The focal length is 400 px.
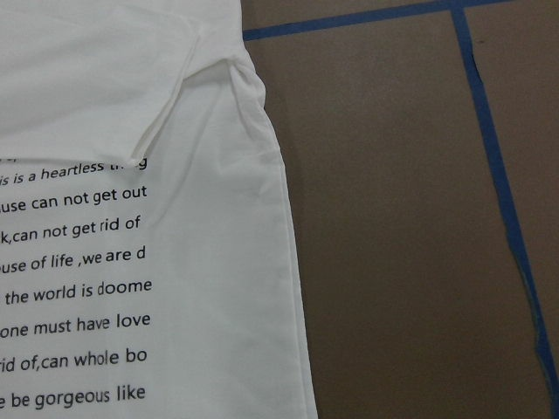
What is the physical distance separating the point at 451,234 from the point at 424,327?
0.06 metres

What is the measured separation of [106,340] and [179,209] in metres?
0.10

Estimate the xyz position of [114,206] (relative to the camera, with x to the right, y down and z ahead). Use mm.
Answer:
(-120, -1, 293)

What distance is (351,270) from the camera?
266mm

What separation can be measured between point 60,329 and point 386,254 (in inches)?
8.81

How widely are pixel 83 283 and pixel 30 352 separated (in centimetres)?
5.5

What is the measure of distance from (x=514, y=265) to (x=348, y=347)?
118 millimetres

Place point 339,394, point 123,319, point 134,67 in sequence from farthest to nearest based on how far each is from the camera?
point 134,67
point 123,319
point 339,394

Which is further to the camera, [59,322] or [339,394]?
[59,322]

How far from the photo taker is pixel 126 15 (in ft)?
1.11

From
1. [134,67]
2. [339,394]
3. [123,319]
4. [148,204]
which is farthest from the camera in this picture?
[134,67]

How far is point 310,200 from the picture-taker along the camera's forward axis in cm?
28.2

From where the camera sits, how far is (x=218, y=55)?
1.036ft

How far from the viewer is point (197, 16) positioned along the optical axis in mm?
332

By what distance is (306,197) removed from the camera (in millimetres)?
283

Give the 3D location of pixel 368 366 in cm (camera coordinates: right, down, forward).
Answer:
(5.4, 9.8, 25.0)

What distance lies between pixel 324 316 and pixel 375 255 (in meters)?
0.05

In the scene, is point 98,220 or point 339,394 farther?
point 98,220

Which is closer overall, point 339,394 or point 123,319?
point 339,394

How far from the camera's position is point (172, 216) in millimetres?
288

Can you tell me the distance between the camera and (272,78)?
0.31m

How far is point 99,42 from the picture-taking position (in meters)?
0.33

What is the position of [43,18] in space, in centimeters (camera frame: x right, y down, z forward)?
(-20.5, -16.4, 34.7)
